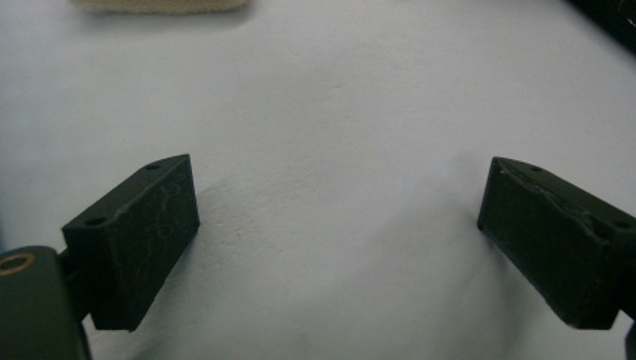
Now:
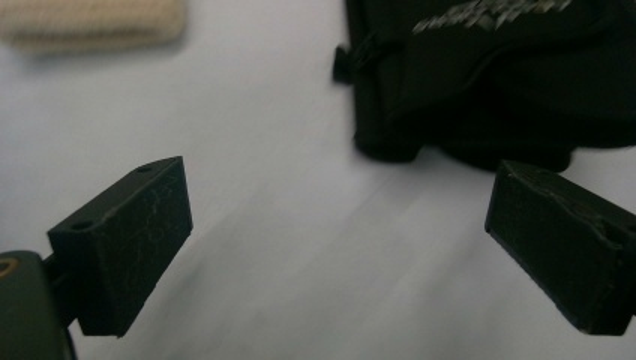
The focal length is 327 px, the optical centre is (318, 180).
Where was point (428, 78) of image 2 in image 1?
moved
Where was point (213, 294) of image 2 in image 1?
[249, 306]
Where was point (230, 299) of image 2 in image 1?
[268, 315]
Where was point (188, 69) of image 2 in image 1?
[250, 41]
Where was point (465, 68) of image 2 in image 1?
moved
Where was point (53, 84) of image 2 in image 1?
[107, 43]
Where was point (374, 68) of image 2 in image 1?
moved
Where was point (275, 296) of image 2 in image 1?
[323, 321]
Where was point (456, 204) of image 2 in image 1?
hidden
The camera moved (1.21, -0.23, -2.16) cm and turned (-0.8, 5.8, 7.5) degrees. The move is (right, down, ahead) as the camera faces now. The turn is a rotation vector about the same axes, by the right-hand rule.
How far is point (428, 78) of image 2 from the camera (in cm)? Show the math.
Same point in image 1: it moved, so can't triangulate
Depth ≈ 10.9 cm
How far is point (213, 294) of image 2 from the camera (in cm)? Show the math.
Same point in image 1: (249, 306)
Lens distortion: small
Corrected for the turn = (249, 306) rotated by (0.8, -5.8, -7.5) degrees = (231, 314)
Parallax in y = 314 - 294 = 20 px
Pixels from centre = 314 - 180 = 134 px
Depth = (focal length × move down - pixels from centre × move ahead) / parallax = (327 × (-0.23) - 134 × (-2.16)) / 20 = (-75.21 - (-289.44)) / 20 = 214.23 / 20 = 10.7 cm
